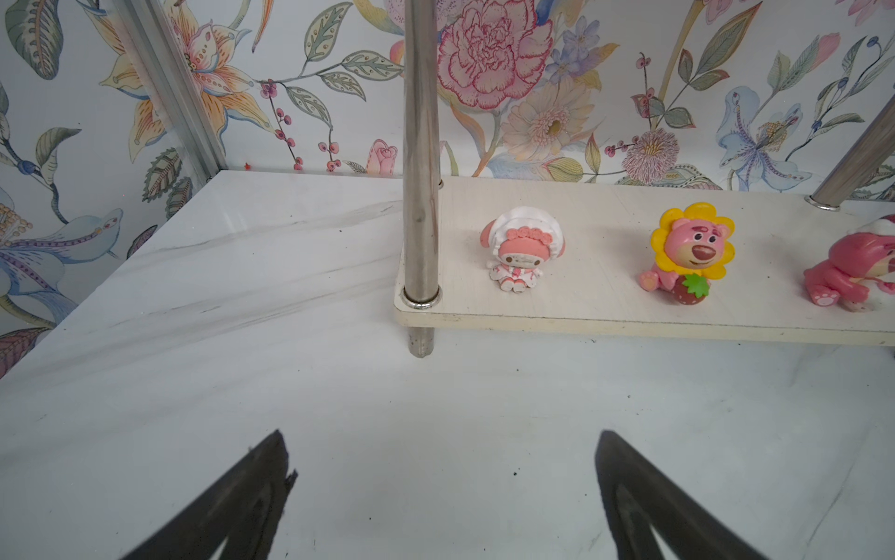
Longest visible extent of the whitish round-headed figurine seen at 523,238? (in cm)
6.4
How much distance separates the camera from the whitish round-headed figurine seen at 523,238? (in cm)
21.0
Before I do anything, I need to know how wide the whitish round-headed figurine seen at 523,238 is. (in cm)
4.3
